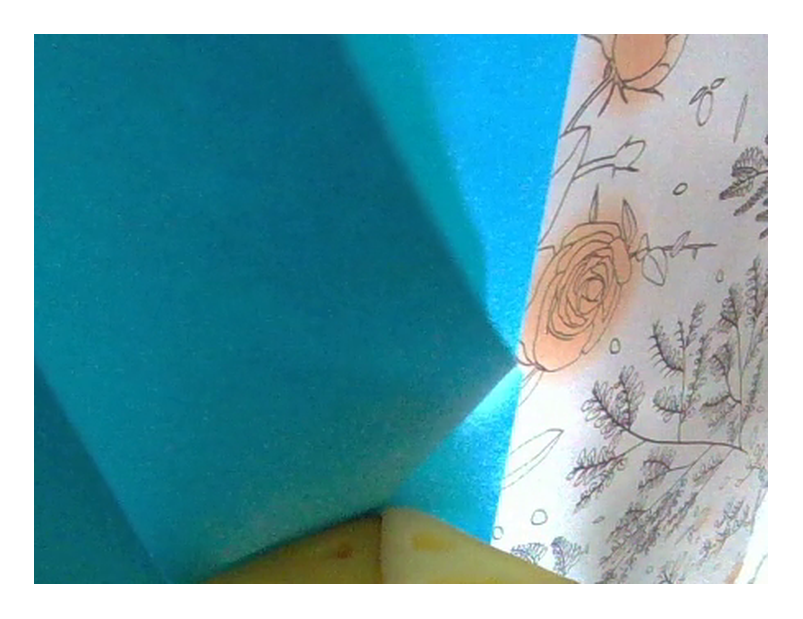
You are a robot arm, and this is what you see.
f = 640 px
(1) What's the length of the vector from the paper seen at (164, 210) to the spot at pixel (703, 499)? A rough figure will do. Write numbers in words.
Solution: twenty centimetres
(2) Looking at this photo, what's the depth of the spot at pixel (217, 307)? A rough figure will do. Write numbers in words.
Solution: six centimetres
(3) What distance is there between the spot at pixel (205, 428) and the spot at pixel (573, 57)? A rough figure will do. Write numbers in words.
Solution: six centimetres
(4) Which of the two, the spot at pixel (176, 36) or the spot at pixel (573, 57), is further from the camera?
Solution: the spot at pixel (573, 57)
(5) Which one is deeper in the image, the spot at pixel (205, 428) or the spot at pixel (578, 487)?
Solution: the spot at pixel (578, 487)
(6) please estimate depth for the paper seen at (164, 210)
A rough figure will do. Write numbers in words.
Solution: five centimetres
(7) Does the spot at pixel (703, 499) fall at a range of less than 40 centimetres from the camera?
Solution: yes
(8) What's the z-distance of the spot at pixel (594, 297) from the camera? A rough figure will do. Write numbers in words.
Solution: eleven centimetres
